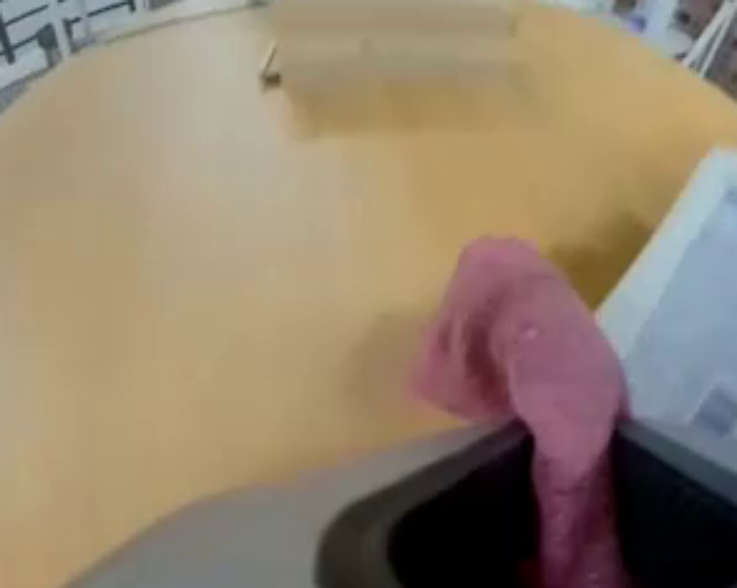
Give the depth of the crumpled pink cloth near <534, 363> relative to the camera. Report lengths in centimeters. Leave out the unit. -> 9.8
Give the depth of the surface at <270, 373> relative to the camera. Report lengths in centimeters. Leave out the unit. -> 20.1
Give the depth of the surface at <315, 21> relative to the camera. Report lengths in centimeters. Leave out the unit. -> 31.0
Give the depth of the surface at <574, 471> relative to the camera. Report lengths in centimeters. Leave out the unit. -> 8.5
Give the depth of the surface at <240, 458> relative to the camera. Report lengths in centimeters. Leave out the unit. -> 18.1
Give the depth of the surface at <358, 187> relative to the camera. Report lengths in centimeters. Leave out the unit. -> 26.5
